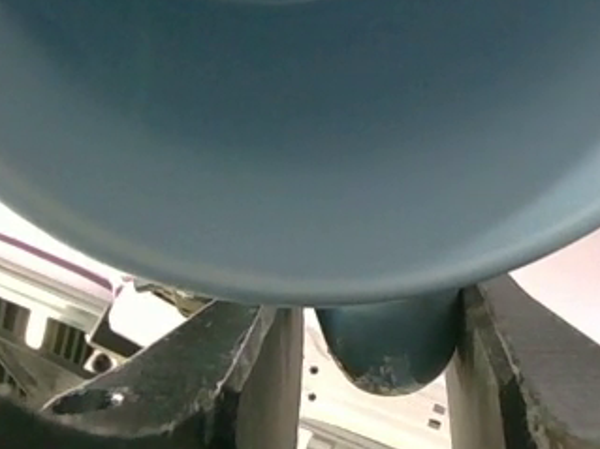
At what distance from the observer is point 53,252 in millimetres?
1009

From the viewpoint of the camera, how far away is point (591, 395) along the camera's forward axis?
72 mm

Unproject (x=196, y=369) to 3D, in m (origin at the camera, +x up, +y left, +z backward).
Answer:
(-0.015, 0.010, -0.086)

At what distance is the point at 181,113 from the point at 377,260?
29mm

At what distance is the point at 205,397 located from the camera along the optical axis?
0.08m

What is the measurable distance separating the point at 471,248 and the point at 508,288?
0.03 meters

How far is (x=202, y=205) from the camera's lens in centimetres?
8.4

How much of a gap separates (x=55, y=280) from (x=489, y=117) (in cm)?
95.6

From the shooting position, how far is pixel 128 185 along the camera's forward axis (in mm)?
82

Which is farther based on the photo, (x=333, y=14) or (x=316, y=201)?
(x=333, y=14)

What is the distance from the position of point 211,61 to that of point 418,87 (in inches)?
1.05

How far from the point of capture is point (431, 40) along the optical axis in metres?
0.11

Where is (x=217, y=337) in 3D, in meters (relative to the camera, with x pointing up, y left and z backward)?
(-0.013, 0.009, -0.096)

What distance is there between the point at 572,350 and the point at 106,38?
2.52 inches

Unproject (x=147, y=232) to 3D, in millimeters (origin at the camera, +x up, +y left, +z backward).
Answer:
(-1, 14, -78)

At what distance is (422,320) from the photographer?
0.11 m

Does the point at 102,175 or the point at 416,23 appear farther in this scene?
the point at 416,23

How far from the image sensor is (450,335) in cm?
11.4

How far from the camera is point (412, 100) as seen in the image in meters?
0.10

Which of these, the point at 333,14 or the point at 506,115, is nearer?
the point at 506,115
